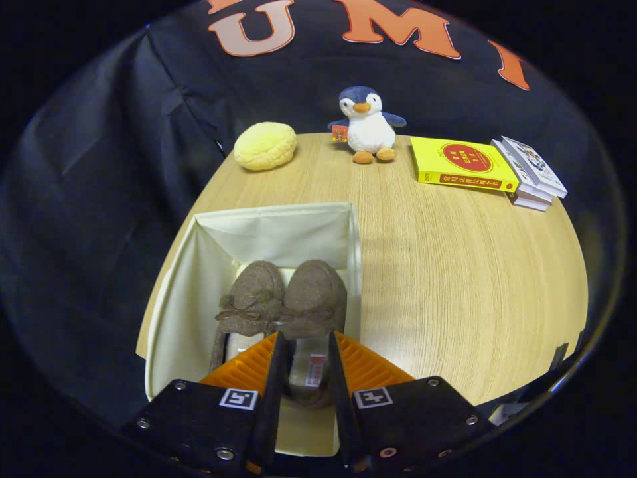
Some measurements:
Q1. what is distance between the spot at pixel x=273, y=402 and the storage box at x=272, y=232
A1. around 21.5 cm

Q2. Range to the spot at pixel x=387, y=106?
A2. around 57.9 cm

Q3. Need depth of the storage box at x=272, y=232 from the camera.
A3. around 25.7 cm

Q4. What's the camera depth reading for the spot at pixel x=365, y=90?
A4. around 38.7 cm

